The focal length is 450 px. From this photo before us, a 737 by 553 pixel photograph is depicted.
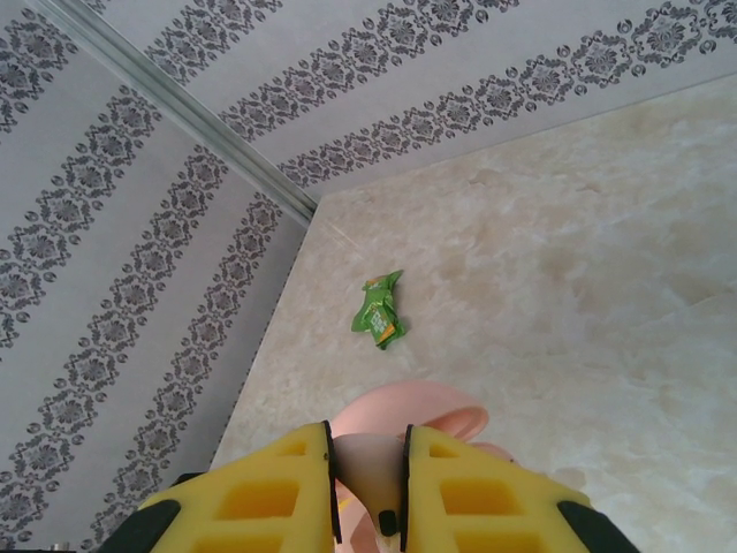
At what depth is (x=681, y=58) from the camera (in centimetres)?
46.0

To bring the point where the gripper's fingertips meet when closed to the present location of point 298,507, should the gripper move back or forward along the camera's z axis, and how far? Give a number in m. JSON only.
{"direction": "back", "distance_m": 0.031}

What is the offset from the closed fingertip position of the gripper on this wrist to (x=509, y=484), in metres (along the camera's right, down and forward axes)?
(0.021, -0.005, -0.025)

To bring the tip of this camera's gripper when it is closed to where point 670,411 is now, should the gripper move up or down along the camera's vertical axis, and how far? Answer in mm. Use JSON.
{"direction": "down", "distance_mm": 66}

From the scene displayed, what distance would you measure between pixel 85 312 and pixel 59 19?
0.41 m

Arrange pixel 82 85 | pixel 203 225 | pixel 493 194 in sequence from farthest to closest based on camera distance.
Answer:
1. pixel 203 225
2. pixel 82 85
3. pixel 493 194

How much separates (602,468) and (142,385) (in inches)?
24.25

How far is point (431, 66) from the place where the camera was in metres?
0.56

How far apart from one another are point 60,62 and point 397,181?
51.4 cm

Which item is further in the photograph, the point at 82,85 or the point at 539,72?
the point at 82,85

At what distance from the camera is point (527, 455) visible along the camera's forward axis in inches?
15.70

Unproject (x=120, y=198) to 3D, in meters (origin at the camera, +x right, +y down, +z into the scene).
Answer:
(-0.372, -0.124, 0.672)

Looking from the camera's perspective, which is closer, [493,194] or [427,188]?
[493,194]

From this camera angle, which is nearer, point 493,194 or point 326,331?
point 493,194

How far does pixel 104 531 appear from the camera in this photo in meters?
0.62

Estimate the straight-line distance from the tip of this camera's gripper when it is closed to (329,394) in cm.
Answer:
52.0

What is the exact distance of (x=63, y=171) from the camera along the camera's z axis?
62.1cm

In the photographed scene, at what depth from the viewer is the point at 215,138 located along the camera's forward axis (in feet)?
2.54

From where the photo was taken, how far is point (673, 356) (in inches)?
14.35

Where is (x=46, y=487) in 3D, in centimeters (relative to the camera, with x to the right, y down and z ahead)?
(-41.7, 26.7, 58.0)

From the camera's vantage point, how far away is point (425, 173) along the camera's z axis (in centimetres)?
71.1

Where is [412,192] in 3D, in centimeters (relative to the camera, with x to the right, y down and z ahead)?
(6.8, -13.7, 70.5)

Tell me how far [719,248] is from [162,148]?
742mm

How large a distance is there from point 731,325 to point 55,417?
752 millimetres

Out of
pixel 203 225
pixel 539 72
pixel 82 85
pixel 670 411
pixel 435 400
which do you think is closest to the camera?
pixel 435 400

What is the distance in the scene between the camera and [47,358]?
1.939ft

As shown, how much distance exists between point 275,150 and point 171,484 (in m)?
0.57
